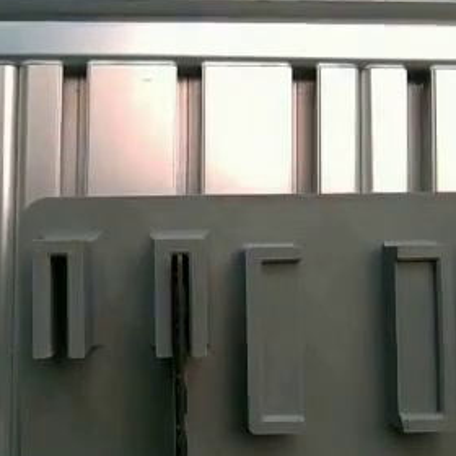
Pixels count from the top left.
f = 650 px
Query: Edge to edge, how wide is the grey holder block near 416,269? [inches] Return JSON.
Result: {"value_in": 0.8}
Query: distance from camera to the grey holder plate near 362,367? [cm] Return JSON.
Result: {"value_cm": 21.1}
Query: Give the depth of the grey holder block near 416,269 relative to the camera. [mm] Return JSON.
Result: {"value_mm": 205}
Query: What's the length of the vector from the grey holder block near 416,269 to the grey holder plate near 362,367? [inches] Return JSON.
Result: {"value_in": 1.4}
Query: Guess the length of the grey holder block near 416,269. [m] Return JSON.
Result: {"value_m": 0.059}
